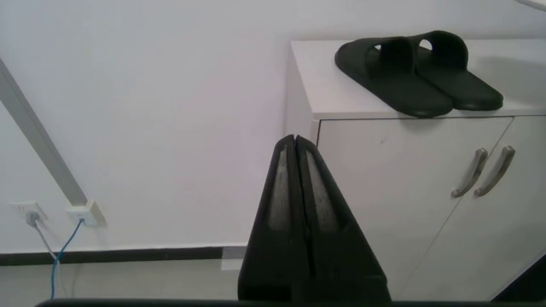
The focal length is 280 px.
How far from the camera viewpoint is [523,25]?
48.3 cm

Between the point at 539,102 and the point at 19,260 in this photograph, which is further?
the point at 19,260

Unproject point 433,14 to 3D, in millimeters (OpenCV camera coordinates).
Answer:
(275, -240, 460)

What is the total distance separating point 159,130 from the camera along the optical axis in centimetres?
55.5

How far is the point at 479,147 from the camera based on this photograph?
0.318 m

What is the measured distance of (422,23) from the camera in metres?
0.466

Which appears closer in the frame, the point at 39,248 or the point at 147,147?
the point at 147,147

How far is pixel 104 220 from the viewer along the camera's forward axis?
712 millimetres

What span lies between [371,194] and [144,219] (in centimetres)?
59.7

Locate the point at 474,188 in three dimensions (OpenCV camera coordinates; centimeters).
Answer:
(27.2, 4.2, 36.4)

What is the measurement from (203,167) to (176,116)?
0.447 feet

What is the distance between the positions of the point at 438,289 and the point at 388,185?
0.376 meters

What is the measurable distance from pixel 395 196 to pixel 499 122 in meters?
0.140

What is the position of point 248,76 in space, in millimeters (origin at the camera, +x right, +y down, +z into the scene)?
(-39, -145, 498)

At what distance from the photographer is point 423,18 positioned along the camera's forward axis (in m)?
0.462

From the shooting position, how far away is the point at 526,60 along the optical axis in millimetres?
411

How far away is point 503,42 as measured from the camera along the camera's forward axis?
0.480 metres

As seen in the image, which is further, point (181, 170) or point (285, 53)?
point (181, 170)

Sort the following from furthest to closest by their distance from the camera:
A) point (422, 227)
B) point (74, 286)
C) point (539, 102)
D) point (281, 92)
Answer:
point (74, 286) > point (281, 92) > point (422, 227) > point (539, 102)

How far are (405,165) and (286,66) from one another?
26.9 cm

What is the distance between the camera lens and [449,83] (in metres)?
0.303

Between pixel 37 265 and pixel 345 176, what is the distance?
95.1cm

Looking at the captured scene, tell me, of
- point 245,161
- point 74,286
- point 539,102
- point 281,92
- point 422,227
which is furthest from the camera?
point 74,286
